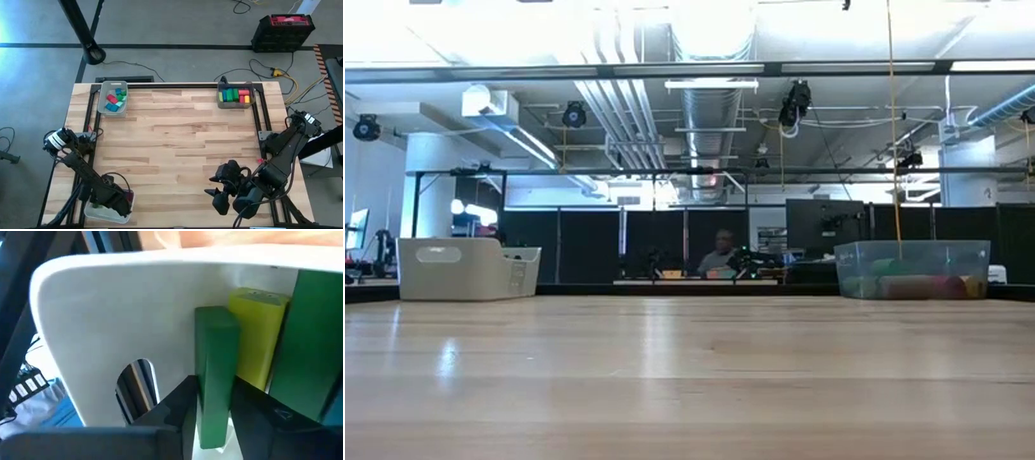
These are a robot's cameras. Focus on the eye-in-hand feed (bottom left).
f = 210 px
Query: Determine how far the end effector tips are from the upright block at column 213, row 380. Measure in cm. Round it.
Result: about 2 cm
